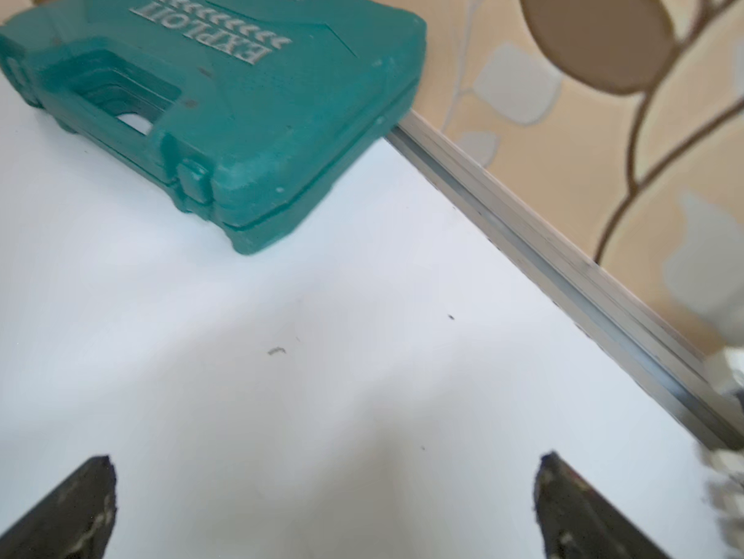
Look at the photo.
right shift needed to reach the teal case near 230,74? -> no
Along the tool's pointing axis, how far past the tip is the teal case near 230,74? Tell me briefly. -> Around 183 mm to go.
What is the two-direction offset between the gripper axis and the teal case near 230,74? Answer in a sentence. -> It's 55 mm to the left and 67 mm up in the gripper's frame.
